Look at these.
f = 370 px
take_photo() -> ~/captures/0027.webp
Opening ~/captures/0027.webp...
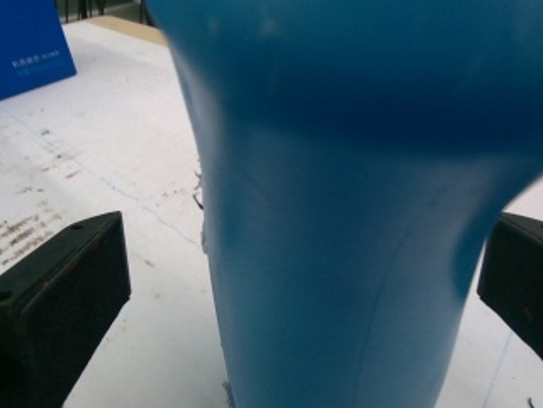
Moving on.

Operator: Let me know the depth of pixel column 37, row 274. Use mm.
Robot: approximately 64 millimeters
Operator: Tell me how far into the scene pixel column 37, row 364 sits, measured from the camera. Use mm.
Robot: approximately 59 millimeters
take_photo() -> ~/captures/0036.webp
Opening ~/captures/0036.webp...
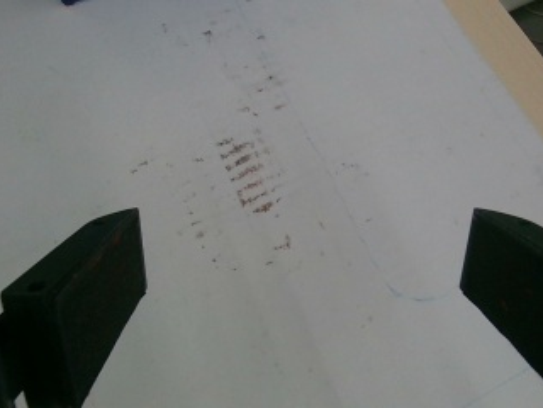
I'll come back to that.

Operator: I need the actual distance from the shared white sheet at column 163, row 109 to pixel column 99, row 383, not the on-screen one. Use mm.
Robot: approximately 217 millimeters
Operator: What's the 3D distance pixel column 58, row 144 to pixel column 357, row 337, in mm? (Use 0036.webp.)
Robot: approximately 281 millimeters
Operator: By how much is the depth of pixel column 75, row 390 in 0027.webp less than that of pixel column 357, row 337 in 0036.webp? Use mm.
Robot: 123 millimeters
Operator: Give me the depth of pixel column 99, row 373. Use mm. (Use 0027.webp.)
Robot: approximately 153 millimeters
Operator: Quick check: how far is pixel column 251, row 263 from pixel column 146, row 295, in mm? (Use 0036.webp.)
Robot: approximately 80 millimeters
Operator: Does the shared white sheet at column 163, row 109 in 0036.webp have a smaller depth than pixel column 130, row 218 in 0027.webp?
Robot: no
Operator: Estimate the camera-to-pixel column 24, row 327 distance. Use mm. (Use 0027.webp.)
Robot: approximately 57 millimeters
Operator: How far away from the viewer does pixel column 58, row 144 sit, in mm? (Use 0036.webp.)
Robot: approximately 301 millimeters
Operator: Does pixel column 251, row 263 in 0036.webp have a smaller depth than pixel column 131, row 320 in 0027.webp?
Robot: no
